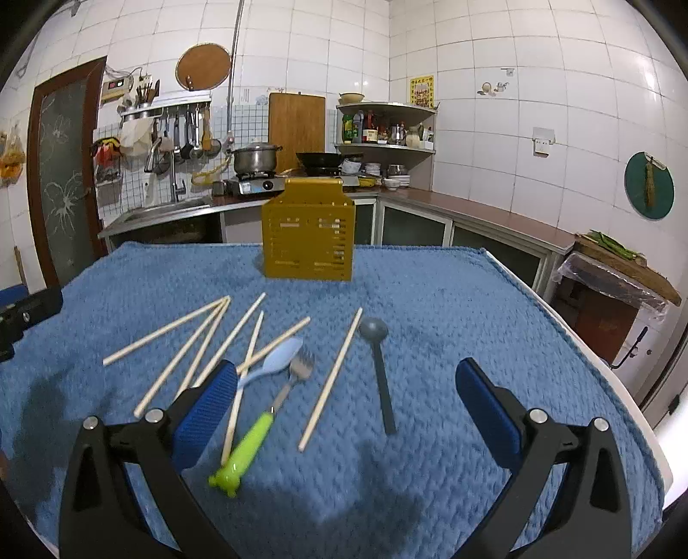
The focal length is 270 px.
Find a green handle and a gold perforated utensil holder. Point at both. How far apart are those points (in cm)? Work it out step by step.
Green handle: at (258, 434), depth: about 18.1 cm
Gold perforated utensil holder: at (308, 230), depth: about 41.5 cm
Offset in the image plane: about 20.7 cm
Depth offset = 41.5 - 18.1 = 23.4 cm
Distance = sqrt(offset in the image plane^2 + depth offset^2) = sqrt(20.7^2 + 23.4^2) = 31.2 cm
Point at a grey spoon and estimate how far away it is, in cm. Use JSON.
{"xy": [381, 366], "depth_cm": 27.2}
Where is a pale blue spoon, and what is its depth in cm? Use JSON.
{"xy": [280, 357], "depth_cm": 26.9}
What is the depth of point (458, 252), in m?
0.61
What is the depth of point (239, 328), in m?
0.31
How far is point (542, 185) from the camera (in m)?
1.14
